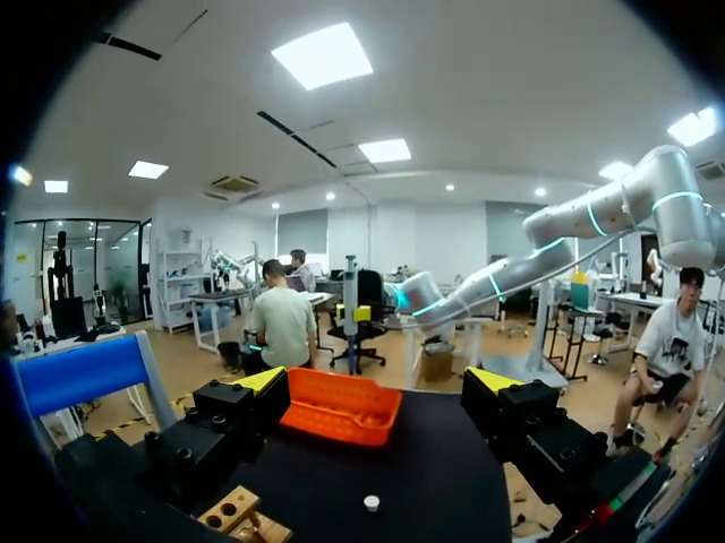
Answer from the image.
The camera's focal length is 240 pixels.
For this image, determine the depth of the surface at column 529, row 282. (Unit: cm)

52 cm.

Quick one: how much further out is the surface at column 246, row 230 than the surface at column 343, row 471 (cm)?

497 cm.

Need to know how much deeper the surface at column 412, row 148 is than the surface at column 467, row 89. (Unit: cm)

133 cm.

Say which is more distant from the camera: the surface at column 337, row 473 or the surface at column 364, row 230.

The surface at column 364, row 230.

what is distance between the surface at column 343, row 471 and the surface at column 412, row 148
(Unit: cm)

330 cm.

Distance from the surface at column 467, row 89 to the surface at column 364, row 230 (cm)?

416 cm.

